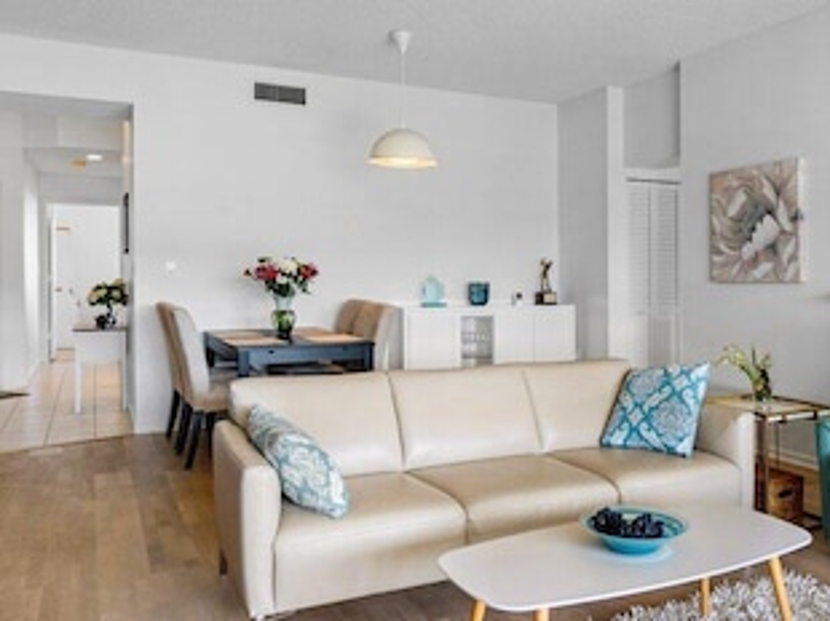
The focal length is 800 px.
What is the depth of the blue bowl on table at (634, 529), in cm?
233.2
